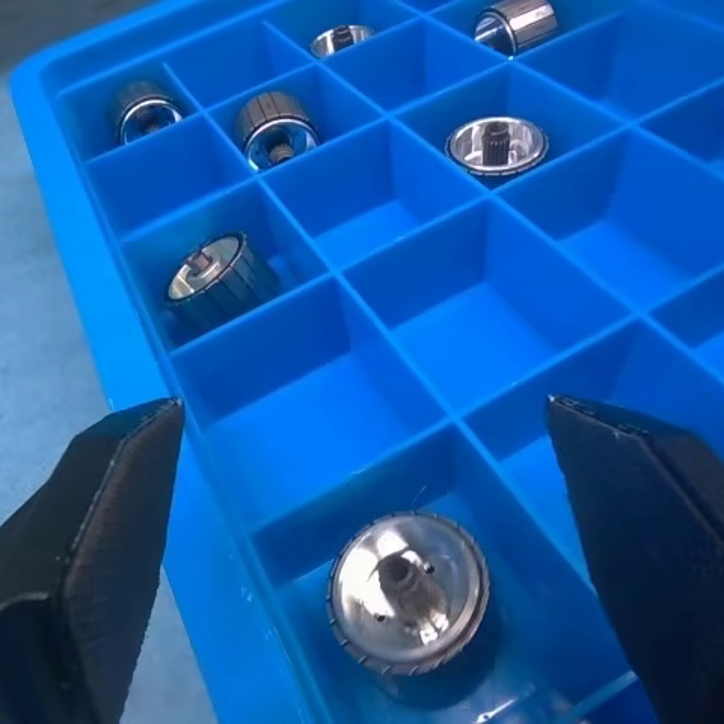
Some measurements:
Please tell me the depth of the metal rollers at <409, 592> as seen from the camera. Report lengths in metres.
Roughly 0.121 metres.
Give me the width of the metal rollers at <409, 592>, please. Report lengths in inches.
That'd be about 1.3 inches.
